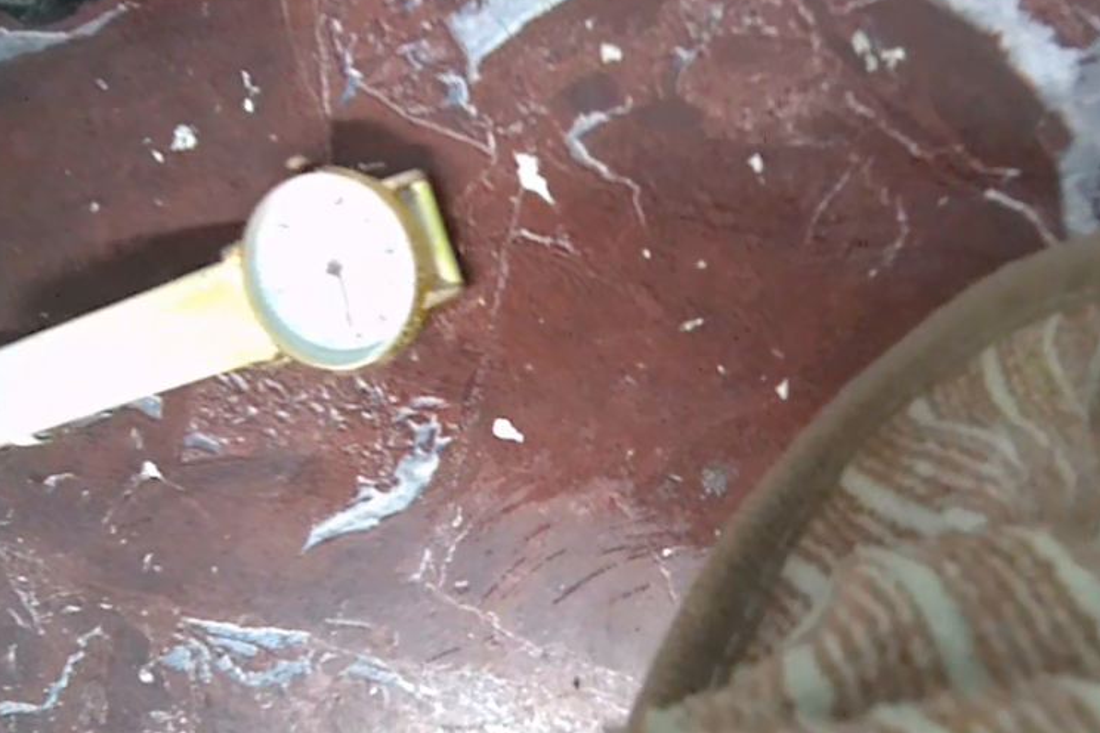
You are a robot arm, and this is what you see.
**Question:** The white dial at [330, 247]: how wide?
**Answer:** around 29 mm

